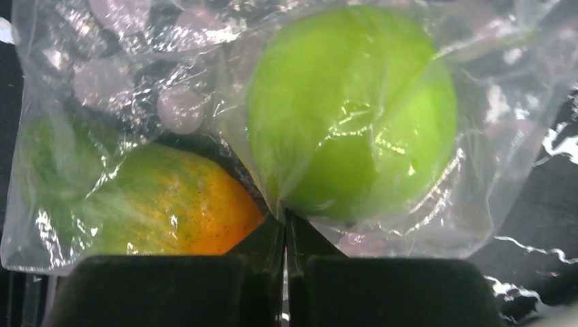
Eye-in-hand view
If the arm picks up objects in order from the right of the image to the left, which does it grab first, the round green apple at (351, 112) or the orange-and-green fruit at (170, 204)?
the round green apple

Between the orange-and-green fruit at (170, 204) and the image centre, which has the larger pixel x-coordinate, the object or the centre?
the centre

